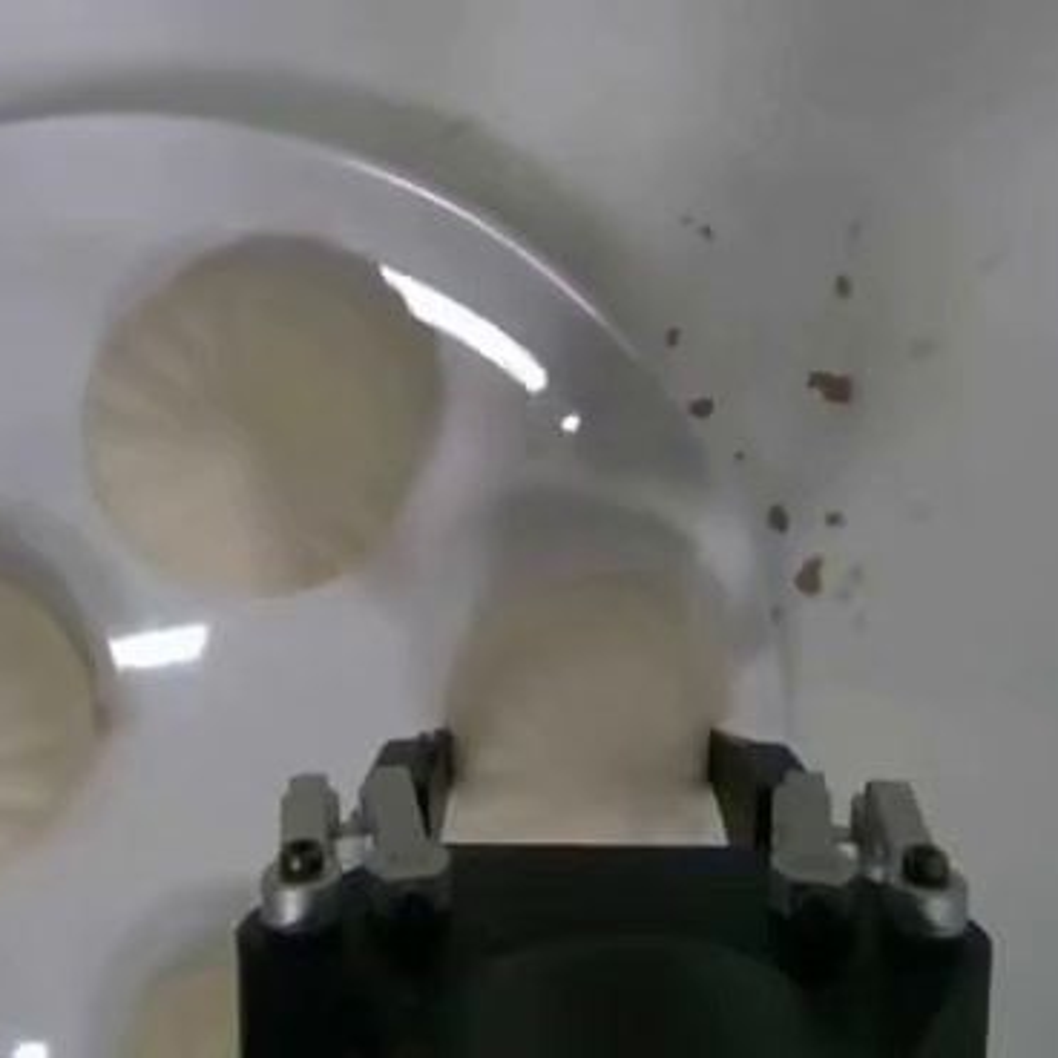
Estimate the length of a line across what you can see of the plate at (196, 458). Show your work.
Real size: about 21.7 cm
Opposite edges: (196, 122), (196, 930)
Size in pixels = 930 - 122 = 808 px
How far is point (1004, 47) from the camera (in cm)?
28.9
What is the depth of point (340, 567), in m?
0.25
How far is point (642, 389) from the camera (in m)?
0.27
